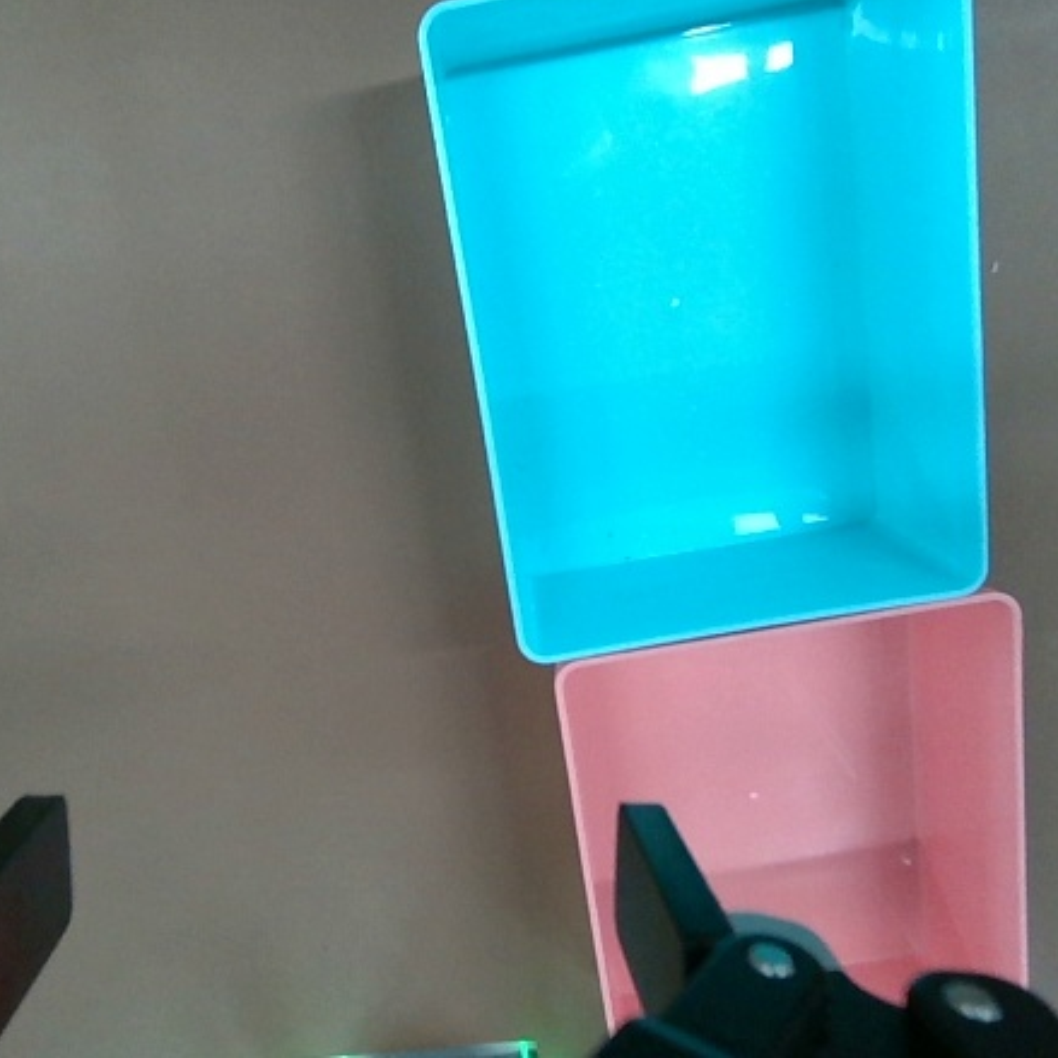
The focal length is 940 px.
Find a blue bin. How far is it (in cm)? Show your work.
Location: (709, 153)
Opposite edges: (469, 329), (977, 245)
Apparent span = sqrt((977 - 469)^2 + (329 - 245)^2) = 515 px
Physical span ≈ 25.4 cm
Distance = focal length * physical span / apparent span = 940 * 25.4 / 515 = 46.4 cm
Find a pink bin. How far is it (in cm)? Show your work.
Location: (832, 762)
Opposite edges: (579, 845), (1021, 785)
Apparent span = sqrt((1021 - 579)^2 + (845 - 785)^2) = 446 px
Physical span ≈ 25.9 cm
Distance = focal length * physical span / apparent span = 940 * 25.9 / 446 = 54.6 cm
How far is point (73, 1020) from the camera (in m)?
0.658
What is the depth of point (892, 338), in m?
0.505
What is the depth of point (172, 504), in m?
0.566
